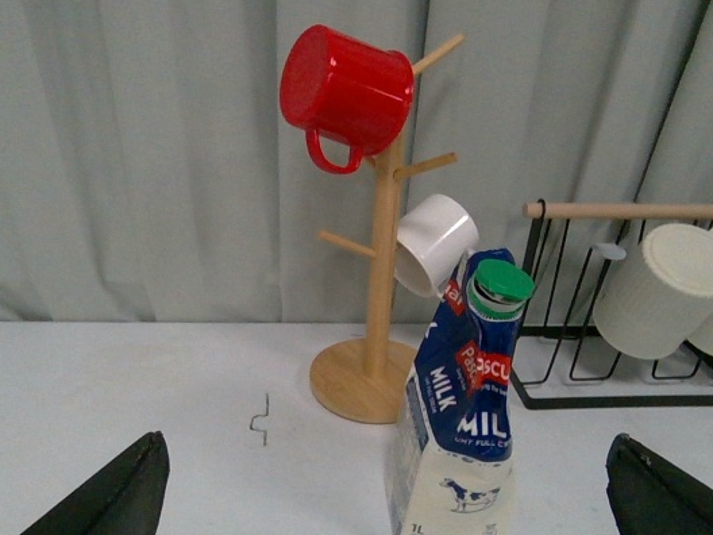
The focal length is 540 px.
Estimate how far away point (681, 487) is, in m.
0.083
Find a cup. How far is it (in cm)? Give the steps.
Pixel: (347, 89)
Endpoints: (319, 167), (363, 42)
Size in pixels = √((363 - 319)² + (167 - 42)²) = 133 px
Physical size ≈ 8.4 cm
Distance = focal length × physical size / size in pixels = 540 × 8.4 / 133 = 34.1 cm
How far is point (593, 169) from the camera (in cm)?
50.7
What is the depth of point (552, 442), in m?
0.471
